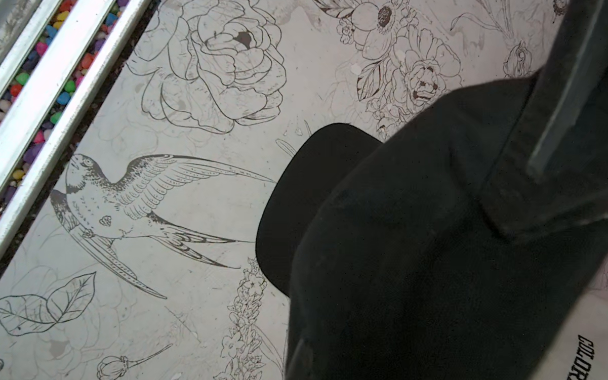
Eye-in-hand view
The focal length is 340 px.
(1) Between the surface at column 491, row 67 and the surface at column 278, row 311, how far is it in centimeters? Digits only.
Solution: 36.0
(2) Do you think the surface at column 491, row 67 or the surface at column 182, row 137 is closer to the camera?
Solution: surface at column 182, row 137
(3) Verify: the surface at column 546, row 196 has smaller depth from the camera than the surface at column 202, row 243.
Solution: yep
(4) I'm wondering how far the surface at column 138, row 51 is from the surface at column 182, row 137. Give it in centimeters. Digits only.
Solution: 7.5
